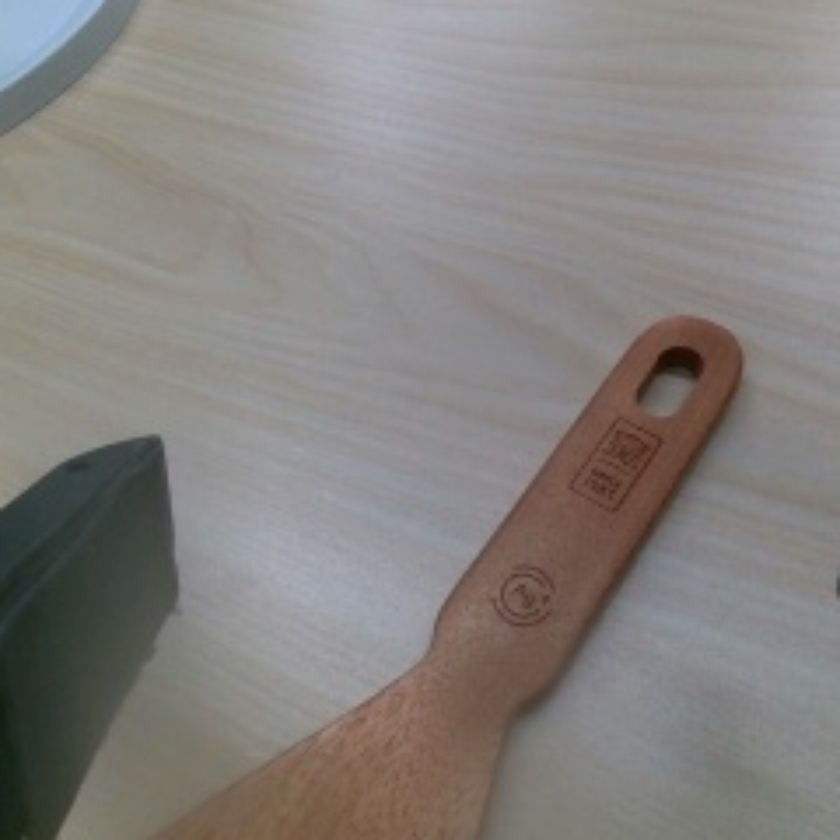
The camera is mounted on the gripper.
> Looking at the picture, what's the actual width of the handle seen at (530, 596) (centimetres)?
2.3 cm
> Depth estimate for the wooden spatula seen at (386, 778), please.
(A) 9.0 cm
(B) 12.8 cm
B
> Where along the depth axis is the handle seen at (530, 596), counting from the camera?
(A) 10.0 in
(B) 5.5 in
B
